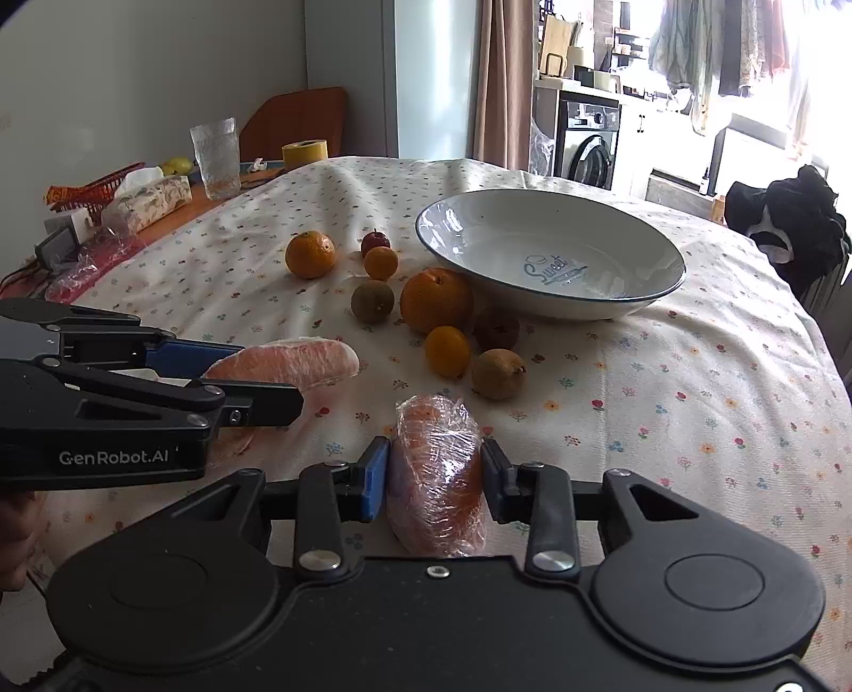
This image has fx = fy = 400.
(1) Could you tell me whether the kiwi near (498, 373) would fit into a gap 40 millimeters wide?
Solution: Yes.
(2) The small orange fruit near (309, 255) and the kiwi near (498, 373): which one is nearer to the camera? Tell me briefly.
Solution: The kiwi, by the look of it.
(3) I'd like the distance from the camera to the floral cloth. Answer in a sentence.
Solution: Its depth is about 196 millimeters.
